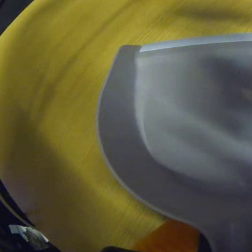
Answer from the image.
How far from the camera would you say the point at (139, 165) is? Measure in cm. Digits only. 15.0
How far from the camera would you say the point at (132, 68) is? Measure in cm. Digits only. 18.2
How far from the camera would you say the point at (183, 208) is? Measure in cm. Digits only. 11.8
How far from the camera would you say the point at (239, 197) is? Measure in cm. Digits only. 11.8
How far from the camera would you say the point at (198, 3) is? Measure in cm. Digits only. 19.0
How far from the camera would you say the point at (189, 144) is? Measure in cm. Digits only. 14.9
